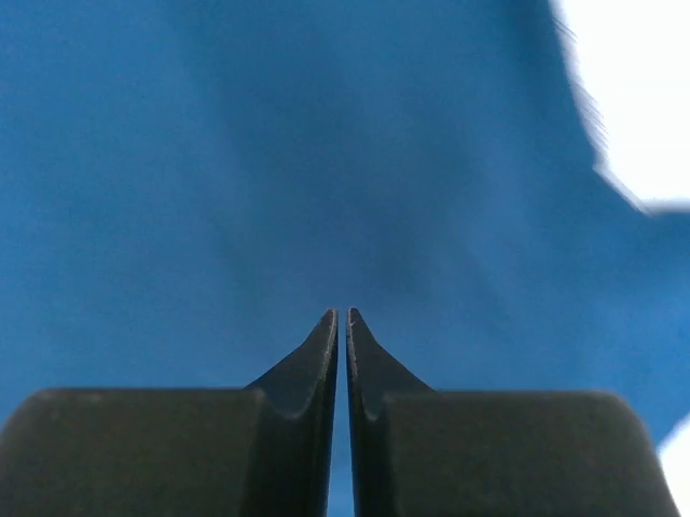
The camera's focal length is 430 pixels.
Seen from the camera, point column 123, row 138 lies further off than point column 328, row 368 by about 11.9 centimetres.
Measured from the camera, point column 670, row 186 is 22.7 centimetres away.
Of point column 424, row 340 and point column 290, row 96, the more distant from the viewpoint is point column 424, row 340.
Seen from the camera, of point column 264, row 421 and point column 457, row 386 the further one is point column 457, row 386.
